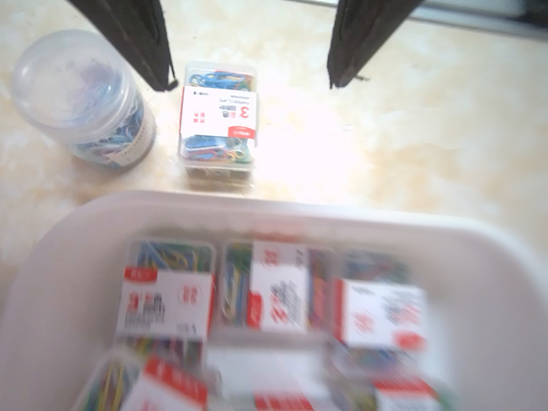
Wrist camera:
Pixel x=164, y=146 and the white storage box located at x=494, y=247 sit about 20.7 centimeters from each other.
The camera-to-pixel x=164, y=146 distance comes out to 18.1 centimeters.
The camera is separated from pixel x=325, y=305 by 15.5 centimeters.
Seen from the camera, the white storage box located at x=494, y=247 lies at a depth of 13.4 centimeters.
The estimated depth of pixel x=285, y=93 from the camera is 20.4 centimeters.
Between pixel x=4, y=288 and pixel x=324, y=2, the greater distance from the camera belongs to pixel x=324, y=2.
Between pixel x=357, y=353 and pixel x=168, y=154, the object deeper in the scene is pixel x=168, y=154.
